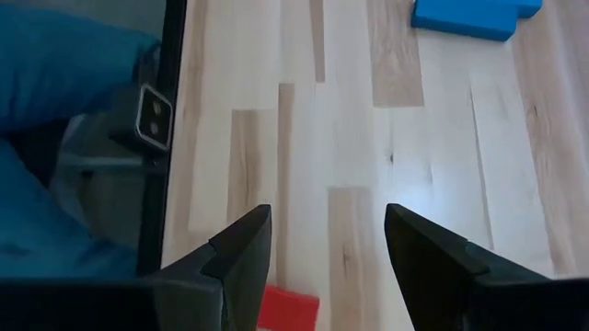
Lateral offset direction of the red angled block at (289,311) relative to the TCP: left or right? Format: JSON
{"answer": "left"}

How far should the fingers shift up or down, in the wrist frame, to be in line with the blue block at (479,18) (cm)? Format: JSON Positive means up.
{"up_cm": 8.8}

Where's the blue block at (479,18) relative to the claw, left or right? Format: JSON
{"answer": "right"}

